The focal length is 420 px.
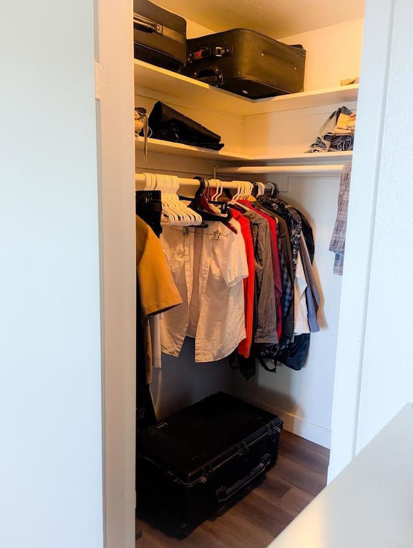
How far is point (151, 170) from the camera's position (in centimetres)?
220

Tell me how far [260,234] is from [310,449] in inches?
52.7

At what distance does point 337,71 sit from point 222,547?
238 cm

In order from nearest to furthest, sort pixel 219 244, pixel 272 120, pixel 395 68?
1. pixel 395 68
2. pixel 219 244
3. pixel 272 120

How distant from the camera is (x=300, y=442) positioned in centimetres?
260

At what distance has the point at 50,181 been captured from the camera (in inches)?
50.1

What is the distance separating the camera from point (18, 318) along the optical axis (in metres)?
1.35

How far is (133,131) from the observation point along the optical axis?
1.30 meters

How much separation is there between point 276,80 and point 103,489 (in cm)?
194

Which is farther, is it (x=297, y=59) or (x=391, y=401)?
(x=297, y=59)

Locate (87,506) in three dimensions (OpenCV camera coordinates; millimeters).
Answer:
(-398, 777, 1409)

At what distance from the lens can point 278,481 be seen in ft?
7.38

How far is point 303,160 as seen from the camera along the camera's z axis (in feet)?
7.93

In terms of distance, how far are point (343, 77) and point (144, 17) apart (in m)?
1.13

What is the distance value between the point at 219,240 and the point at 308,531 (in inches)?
68.9

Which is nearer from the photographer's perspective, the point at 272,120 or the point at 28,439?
the point at 28,439

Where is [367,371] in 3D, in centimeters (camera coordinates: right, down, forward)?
(30, 18, 80)

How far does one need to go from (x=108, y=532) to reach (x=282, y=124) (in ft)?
7.30

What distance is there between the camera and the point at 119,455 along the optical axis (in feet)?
4.66

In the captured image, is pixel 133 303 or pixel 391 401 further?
pixel 133 303

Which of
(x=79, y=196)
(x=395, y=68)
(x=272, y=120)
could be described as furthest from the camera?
(x=272, y=120)

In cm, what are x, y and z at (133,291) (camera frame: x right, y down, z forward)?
(-24, 6, 138)

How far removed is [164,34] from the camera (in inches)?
67.9
